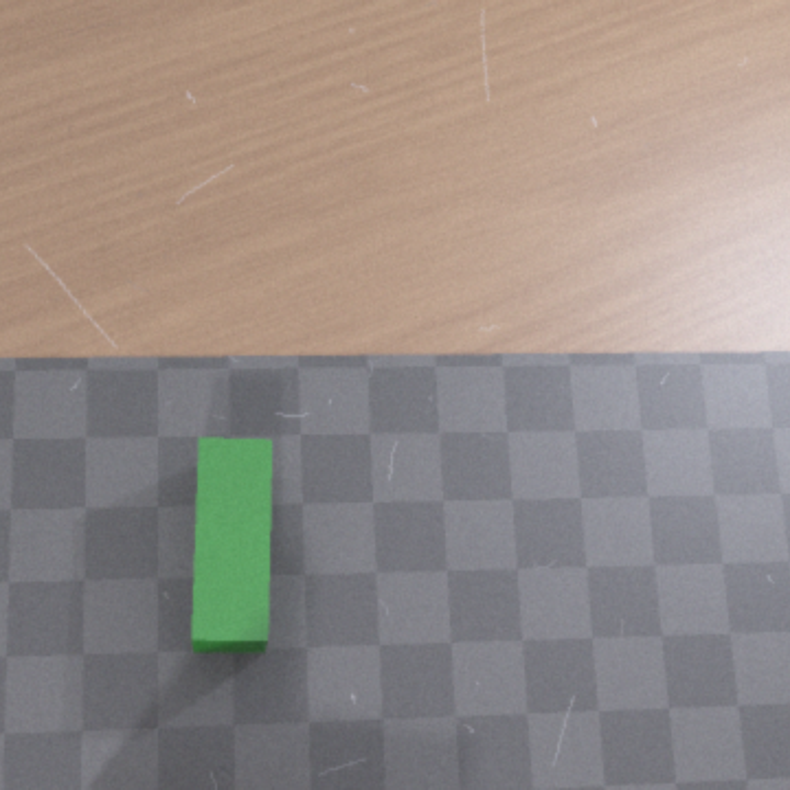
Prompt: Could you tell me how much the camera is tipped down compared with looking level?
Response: 72°.

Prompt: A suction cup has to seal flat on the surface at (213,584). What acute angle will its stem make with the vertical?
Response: 0°.

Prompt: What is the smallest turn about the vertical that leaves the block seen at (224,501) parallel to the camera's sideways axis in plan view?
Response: 90°.

